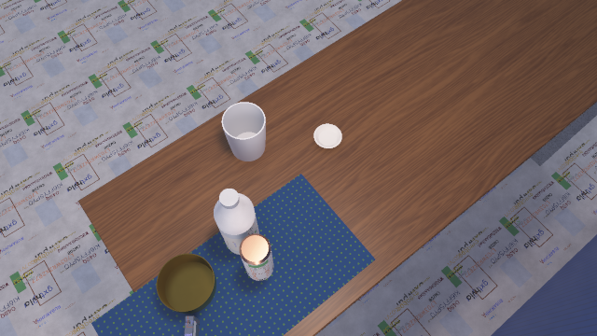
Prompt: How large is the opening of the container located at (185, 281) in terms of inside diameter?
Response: 10.0 centimetres.

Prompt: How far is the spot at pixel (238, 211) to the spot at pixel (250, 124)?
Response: 29.7 centimetres.

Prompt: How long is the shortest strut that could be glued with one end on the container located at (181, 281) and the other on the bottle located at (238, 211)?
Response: 4.7 centimetres.

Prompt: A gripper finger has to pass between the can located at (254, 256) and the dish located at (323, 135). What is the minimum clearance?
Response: 25.9 centimetres.

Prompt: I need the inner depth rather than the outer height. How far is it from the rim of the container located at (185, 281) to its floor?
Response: 4.3 centimetres.

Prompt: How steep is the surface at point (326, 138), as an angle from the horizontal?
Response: 1 deg.

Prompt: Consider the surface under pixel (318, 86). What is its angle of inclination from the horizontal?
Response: 0 deg.

